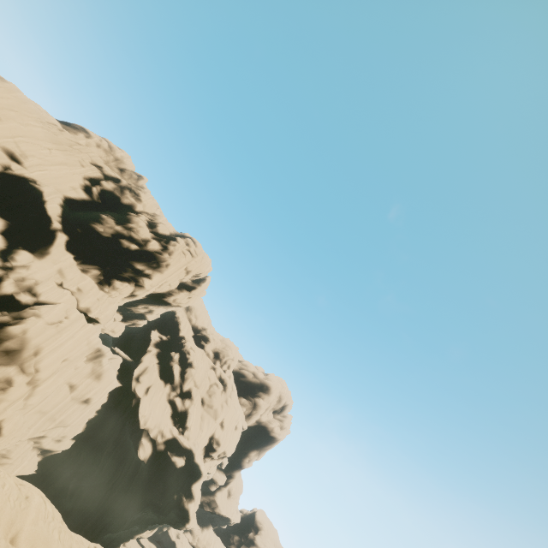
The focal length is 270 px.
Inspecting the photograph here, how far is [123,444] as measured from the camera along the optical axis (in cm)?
3784

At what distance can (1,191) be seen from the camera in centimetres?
3075

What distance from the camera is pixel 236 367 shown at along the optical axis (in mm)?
75875

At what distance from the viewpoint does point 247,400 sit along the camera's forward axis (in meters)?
71.4

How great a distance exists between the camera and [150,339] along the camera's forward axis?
178ft

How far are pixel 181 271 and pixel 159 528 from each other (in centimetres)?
6026

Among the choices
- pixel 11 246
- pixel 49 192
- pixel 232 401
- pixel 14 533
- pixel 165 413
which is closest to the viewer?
pixel 14 533

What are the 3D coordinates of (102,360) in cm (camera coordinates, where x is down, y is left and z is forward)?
(1066, 2126, 3394)

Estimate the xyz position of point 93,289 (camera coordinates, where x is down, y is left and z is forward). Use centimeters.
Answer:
(193, 2202, 3347)

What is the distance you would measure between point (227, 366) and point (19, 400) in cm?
4074

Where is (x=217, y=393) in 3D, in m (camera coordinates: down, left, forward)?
(23.10, 11.01, 53.00)

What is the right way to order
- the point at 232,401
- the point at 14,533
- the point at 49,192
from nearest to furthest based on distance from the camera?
the point at 14,533
the point at 49,192
the point at 232,401

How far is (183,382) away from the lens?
160 feet

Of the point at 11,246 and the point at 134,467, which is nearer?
the point at 11,246

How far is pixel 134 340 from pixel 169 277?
74.9 ft

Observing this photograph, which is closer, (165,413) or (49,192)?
(49,192)

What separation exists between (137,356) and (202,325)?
66.8 feet

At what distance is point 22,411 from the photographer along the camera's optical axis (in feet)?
92.3

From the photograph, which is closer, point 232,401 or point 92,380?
point 92,380

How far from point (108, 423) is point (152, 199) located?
1468 inches

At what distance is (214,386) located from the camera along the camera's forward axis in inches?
2136

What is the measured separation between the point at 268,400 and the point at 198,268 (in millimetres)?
47805

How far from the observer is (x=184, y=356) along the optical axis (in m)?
54.1
